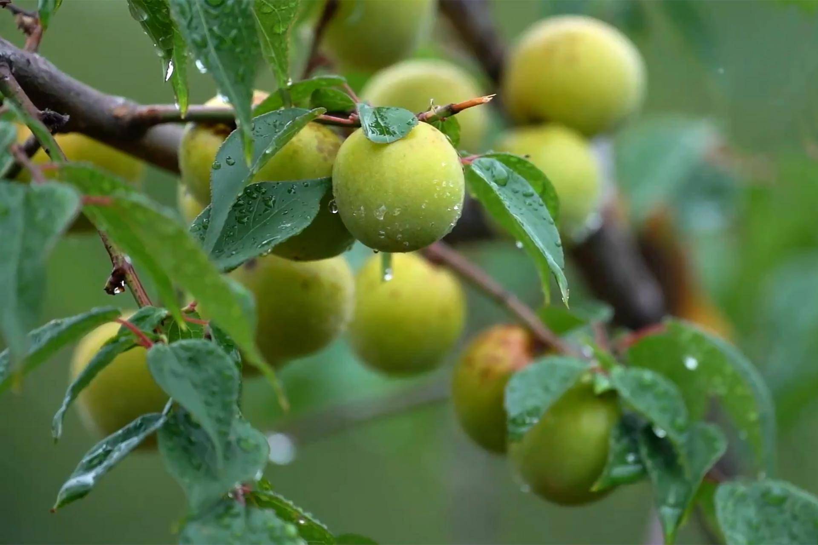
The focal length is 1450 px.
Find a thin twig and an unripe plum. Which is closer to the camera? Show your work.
Thin twig: pixel (497, 295), depth ≈ 42.4 cm
Unripe plum: pixel (574, 74), depth ≈ 47.0 cm
Comparison: 42.4 < 47.0
Closer to the camera: thin twig
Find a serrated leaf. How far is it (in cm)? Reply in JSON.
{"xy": [712, 381], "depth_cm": 38.4}
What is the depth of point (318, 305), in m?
0.372
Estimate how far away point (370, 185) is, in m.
0.298
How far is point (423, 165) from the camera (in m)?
0.297
